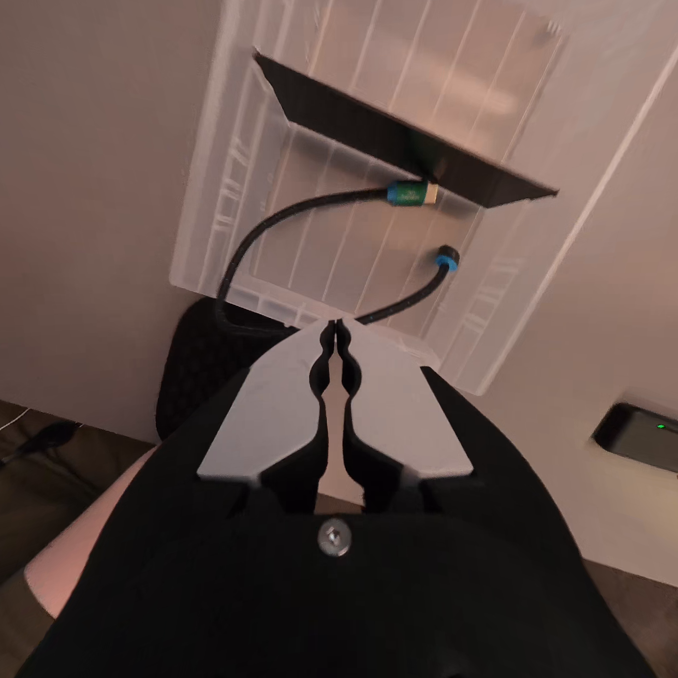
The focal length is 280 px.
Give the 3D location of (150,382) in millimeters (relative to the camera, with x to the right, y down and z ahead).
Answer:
(-200, 46, 302)

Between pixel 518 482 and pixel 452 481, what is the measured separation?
1.4 centimetres

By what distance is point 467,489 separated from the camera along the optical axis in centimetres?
6.1

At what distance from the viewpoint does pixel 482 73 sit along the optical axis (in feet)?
0.739

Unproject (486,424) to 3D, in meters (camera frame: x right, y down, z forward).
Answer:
(0.039, 0.023, 0.076)

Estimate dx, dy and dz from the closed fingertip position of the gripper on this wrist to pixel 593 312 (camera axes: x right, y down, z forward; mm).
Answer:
(252, -19, 136)

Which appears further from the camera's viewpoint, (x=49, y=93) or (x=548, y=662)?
(x=49, y=93)

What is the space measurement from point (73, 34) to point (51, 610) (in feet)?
1.382

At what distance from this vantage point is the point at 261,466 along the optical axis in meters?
0.066

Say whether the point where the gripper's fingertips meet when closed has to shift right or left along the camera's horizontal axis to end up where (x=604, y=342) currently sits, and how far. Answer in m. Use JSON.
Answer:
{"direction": "right", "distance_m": 0.271}

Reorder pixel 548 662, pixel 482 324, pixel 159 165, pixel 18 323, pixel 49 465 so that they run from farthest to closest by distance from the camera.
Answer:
pixel 49 465 > pixel 18 323 > pixel 159 165 > pixel 482 324 > pixel 548 662

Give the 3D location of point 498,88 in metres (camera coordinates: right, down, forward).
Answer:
(0.128, -0.201, 0.228)

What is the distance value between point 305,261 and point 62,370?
11.06 inches

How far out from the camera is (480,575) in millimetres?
45

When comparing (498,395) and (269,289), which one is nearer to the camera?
(269,289)

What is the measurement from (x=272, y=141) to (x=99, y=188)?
0.164 metres

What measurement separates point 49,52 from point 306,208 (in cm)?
22.9

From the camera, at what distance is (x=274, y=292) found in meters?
0.260

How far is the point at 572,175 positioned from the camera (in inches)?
6.85

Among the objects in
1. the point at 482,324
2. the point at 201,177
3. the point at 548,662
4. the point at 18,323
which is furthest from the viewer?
the point at 18,323

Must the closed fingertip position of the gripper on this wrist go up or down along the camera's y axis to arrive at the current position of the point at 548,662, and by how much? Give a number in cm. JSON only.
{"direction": "down", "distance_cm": 5.0}

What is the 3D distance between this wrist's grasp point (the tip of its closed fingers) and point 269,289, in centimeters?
13.7

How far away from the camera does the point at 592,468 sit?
13.38 inches

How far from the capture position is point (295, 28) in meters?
0.189

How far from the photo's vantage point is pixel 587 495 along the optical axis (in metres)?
0.349

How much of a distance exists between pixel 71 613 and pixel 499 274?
24.7cm

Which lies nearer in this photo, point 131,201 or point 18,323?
point 131,201
